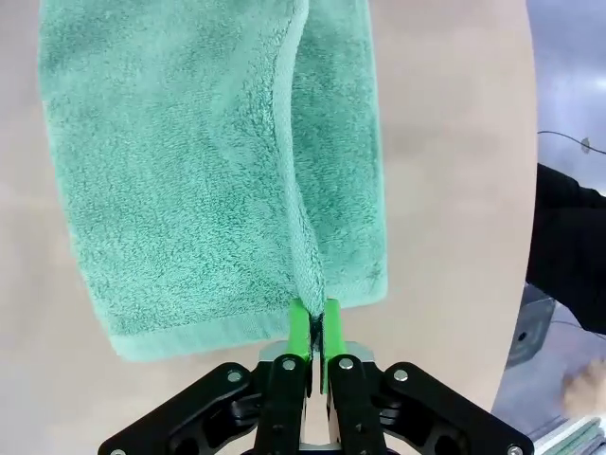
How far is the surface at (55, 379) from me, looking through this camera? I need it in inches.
Looks like 8.0 inches.
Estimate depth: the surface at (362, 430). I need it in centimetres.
Estimated at 7.9 centimetres.
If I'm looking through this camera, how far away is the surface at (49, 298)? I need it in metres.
Looks like 0.184 metres.
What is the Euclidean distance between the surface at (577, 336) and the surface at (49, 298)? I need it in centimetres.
Approximately 256.1 centimetres.
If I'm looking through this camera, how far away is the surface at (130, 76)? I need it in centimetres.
It's 15.2 centimetres away.
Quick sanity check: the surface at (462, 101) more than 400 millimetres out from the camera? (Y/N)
N.
